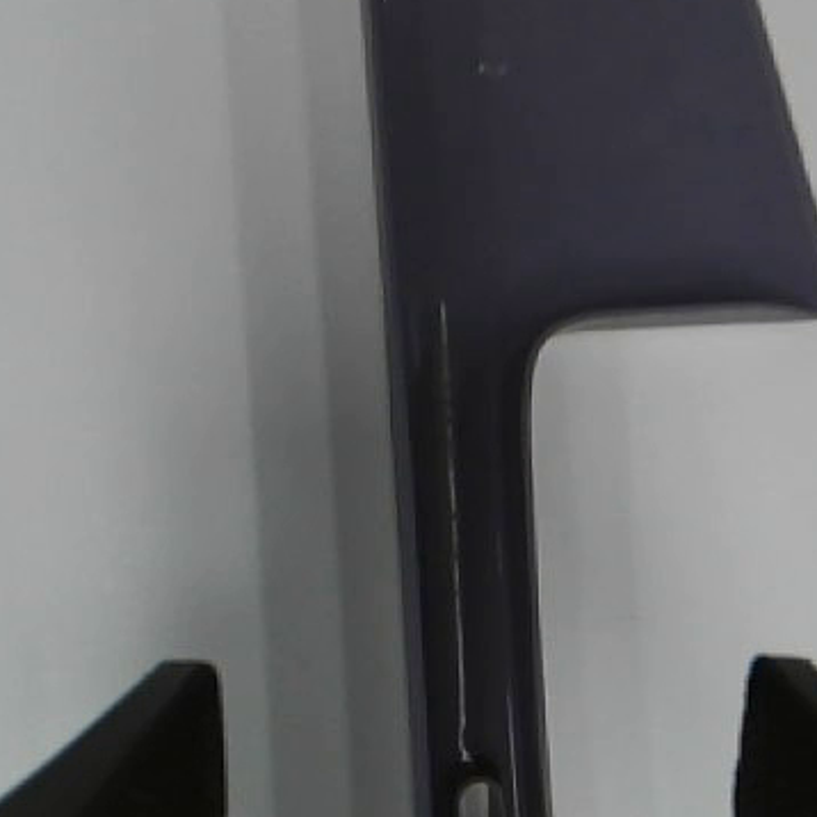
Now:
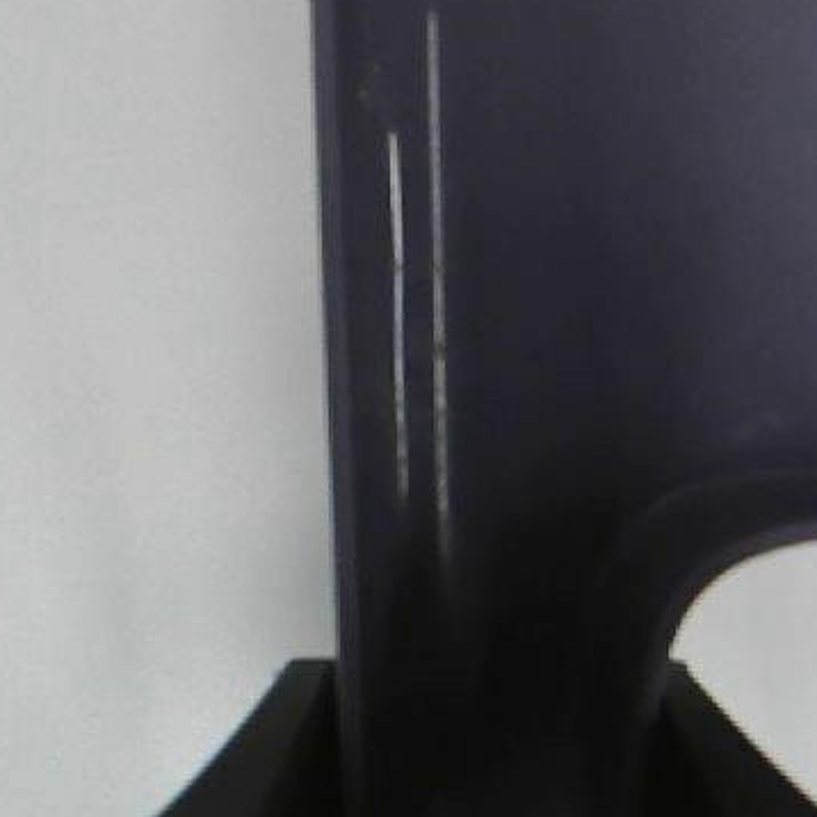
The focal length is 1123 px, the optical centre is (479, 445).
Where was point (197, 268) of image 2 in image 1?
[220, 186]
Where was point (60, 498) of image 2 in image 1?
[96, 405]
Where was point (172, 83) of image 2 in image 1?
[191, 15]
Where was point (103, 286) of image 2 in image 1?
[132, 203]
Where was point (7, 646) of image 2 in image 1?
[49, 549]
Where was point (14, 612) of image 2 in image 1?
[55, 515]
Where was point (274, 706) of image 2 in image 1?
on the gripper
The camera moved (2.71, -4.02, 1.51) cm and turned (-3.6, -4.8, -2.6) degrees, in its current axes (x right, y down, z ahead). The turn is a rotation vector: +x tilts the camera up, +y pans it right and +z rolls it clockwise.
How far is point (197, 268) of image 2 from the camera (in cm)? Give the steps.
Match in image 1: (220, 186)
Lens distortion: small
With the camera's turn undone = (220, 186) rotated by (3.6, 4.8, 2.6) degrees = (327, 106)
Disparity in y = 106 - 268 = -162 px
Pixels from centre = 106 - 445 = -339 px
Depth = (focal length * move down - pixels from centre * move ahead) / disparity = (1123 * (-4.02) - (-339) * 1.51) / (-162) = (-4514.46 - (-511.89)) / (-162) = -4002.57 / (-162) = 24.7 cm
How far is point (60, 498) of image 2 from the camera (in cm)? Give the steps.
Match in image 1: (96, 405)
Lens distortion: small
With the camera's turn undone = (96, 405) rotated by (3.6, 4.8, 2.6) degrees = (201, 321)
Disparity in y = 321 - 498 = -177 px
Pixels from centre = 321 - 445 = -124 px
Depth = (focal length * move down - pixels from centre * move ahead) / disparity = (1123 * (-4.02) - (-124) * 1.51) / (-177) = (-4514.46 - (-187.24)) / (-177) = -4327.22 / (-177) = 24.4 cm
